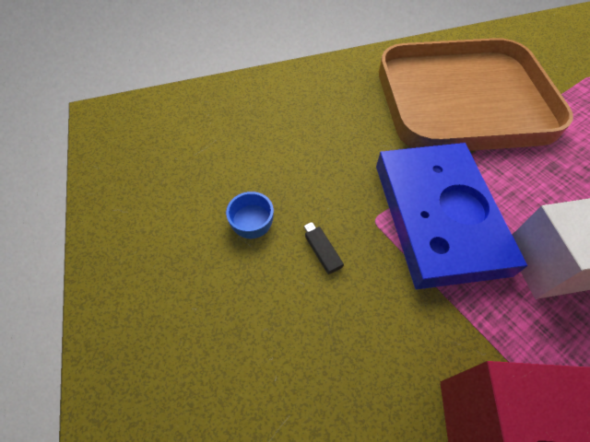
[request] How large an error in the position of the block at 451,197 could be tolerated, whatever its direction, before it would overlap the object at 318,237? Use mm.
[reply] ~49 millimetres
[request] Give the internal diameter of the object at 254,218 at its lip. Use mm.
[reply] ~33 millimetres
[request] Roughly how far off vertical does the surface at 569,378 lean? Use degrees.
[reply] ~90°
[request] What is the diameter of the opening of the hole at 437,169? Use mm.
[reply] ~8 millimetres
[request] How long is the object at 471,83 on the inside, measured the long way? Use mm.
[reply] ~153 millimetres
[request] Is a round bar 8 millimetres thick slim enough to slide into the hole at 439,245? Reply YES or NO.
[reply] YES
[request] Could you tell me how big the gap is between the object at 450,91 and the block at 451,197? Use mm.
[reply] ~7 millimetres
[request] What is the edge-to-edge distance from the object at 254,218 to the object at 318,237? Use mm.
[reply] ~25 millimetres
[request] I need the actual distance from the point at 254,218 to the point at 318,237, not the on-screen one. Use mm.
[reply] ~55 millimetres
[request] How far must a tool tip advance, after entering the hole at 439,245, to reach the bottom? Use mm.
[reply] ~9 millimetres
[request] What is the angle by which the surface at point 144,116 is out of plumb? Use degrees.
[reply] ~90°
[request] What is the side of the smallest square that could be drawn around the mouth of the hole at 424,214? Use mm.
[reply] ~7 millimetres
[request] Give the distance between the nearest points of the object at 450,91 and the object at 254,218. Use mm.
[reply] ~144 millimetres
